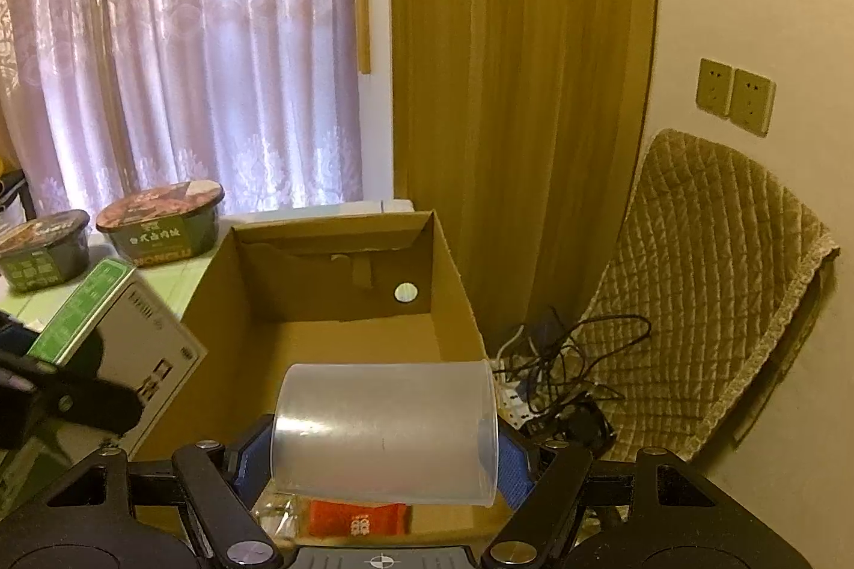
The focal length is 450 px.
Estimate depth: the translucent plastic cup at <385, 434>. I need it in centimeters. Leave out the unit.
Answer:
12.3
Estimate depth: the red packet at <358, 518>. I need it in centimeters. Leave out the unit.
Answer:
30.5
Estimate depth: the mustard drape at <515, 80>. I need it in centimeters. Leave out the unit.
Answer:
67.4
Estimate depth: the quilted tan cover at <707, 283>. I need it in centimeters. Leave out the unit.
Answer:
55.3
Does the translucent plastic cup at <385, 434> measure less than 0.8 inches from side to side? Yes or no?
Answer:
no
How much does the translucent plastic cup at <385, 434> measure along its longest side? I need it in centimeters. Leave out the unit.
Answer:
6.4
